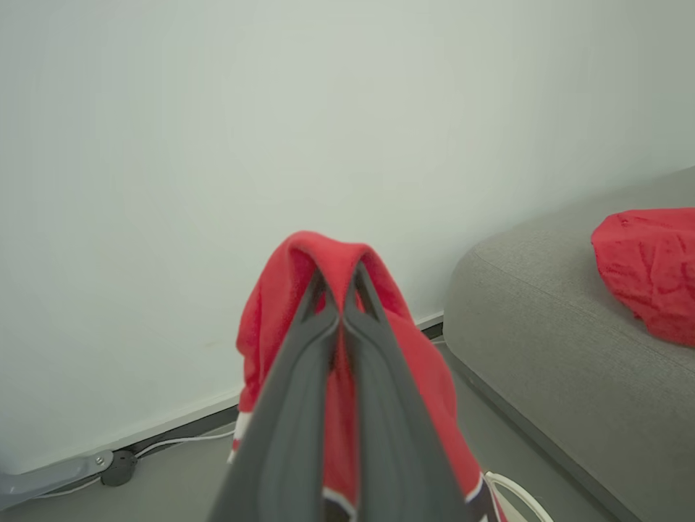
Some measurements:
[request] Point [369, 62] closer than 400 millimetres to the lens?
[reply] No
[request] Compute the depth of point [148, 206] in camera coordinates.
[reply] 466 millimetres or so.
[request] How far would I have to move to get from point [261, 23] to point [369, 62] in a straight line?
[reply] Somewhere around 168 millimetres.
